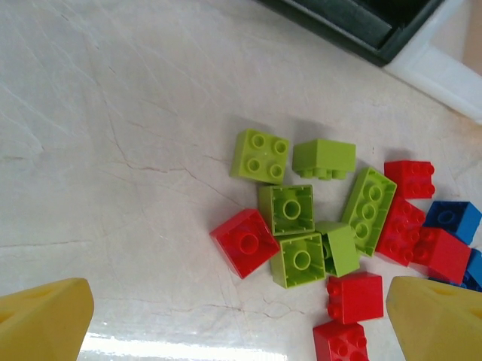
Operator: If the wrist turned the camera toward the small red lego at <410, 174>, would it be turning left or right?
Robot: Right.
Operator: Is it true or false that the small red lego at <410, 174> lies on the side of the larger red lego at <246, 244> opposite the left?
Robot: True.
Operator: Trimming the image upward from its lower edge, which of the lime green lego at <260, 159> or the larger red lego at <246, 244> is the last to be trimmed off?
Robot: The lime green lego.
